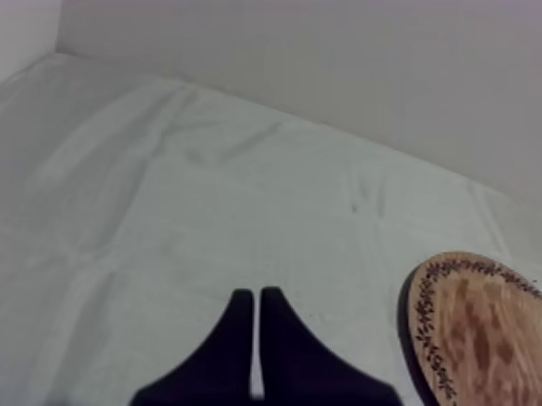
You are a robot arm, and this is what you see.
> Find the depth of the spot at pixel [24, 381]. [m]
I'd say 0.231 m.
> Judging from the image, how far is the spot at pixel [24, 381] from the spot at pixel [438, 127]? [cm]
69.0 cm or so.
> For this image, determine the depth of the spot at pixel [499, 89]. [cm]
I'd estimate 62.7 cm.
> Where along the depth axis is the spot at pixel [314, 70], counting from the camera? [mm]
644 mm or so.
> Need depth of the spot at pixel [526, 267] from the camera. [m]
It's about 0.545 m away.
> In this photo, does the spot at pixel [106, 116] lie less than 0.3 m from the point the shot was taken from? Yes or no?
no
